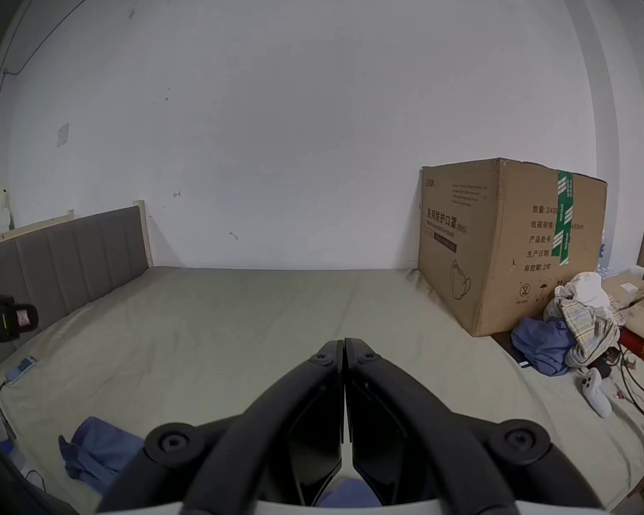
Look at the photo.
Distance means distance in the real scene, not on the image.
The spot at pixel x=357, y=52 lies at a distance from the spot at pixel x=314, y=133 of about 470mm.
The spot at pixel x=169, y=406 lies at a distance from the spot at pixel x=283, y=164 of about 1014mm.
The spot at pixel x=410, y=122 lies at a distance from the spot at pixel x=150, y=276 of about 1506mm.
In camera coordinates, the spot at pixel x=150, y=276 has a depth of 1096mm.
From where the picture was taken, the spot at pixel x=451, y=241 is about 759mm away.
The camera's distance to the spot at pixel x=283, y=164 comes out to 1069mm.
